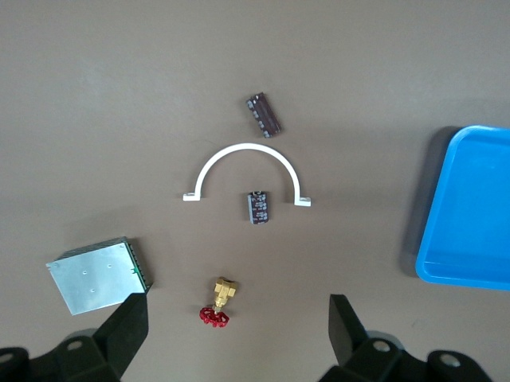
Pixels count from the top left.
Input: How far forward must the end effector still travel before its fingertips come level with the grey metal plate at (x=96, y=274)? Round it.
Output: Around 12 inches to go.
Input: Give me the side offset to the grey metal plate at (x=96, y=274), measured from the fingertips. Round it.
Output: 10 inches to the left.
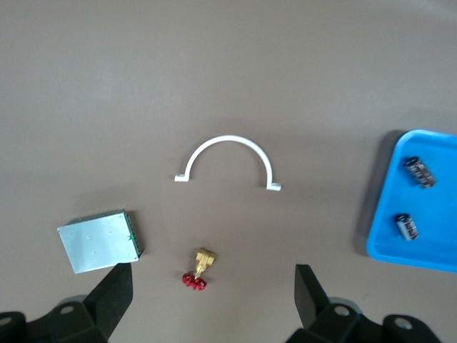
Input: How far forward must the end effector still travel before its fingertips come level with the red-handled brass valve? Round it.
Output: Around 15 inches to go.
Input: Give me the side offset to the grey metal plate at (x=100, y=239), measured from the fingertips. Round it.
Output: 9 inches to the left.
